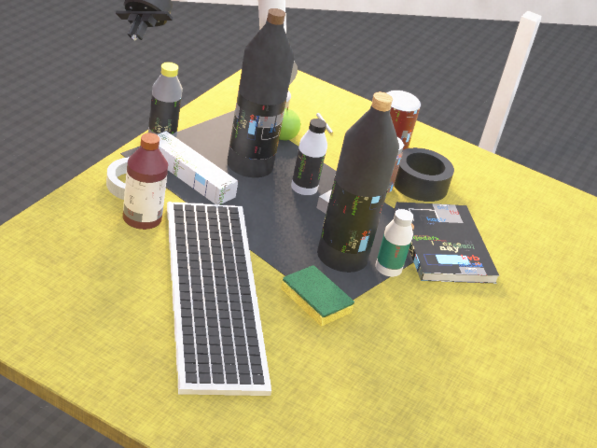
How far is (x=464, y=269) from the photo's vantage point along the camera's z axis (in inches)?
67.47

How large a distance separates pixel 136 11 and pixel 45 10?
2.24 m

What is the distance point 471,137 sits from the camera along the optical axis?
3.71 metres

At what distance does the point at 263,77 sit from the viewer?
5.681ft

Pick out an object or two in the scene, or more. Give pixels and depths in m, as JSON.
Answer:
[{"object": "bottle", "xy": [310, 159], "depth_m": 1.793}]

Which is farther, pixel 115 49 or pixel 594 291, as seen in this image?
pixel 115 49

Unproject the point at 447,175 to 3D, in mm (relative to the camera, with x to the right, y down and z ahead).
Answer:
(279, -92, 1891)

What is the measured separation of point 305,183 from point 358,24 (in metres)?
2.63

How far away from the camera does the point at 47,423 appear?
231.0cm

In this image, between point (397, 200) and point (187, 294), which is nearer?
point (187, 294)

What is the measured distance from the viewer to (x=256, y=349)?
4.825ft

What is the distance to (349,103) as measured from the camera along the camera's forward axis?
214.5 centimetres

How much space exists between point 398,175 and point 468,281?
27.9cm

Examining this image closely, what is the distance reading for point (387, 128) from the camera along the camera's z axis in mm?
1542

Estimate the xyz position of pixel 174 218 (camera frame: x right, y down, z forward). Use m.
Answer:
(-0.207, -0.009, 1.686)

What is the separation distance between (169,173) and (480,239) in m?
0.57

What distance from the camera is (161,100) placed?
6.055 ft
